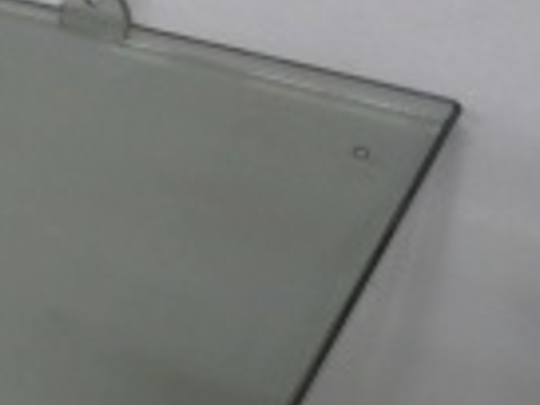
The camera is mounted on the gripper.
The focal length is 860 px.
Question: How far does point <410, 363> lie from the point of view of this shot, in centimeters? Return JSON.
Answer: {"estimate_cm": 16.0}

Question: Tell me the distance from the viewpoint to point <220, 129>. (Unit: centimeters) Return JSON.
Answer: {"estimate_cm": 19.1}

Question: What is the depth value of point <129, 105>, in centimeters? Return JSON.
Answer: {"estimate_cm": 19.9}

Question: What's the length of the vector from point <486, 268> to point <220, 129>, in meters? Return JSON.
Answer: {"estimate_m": 0.064}

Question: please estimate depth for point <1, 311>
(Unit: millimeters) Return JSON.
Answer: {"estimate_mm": 178}

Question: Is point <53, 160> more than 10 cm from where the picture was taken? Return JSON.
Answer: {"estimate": true}

